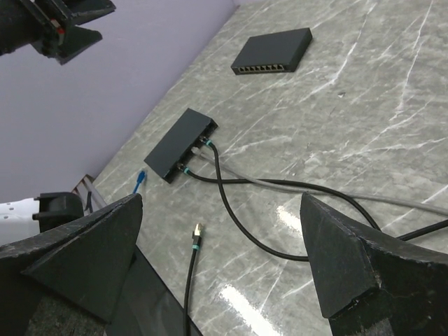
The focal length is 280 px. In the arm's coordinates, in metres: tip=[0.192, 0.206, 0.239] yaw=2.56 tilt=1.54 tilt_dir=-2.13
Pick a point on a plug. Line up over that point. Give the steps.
Plug: at (197, 229)
Where the gripper would land: (336, 291)
Error right in the picture ≈ -0.193 m
Error up in the picture ≈ 0.116 m
Picture right, in the arm's axes = (cos(yaw), sin(yaw)) = (cos(2.56), sin(2.56)) = (-0.836, 0.549)
Picture up, in the arm's axes = (-sin(yaw), cos(yaw)) = (-0.549, -0.836)
Move = error right × picture right + error up × picture up = -0.193 × (-0.836, 0.549) + 0.116 × (-0.549, -0.836) = (0.098, -0.203) m
Goal = tip + move = (0.192, 0.206) + (0.098, -0.203) = (0.290, 0.003) m
Distance to move = √(0.098² + (-0.203)²) = 0.225 m
Lined up already (within 0.02 m)? 0.225 ≥ 0.02, so no
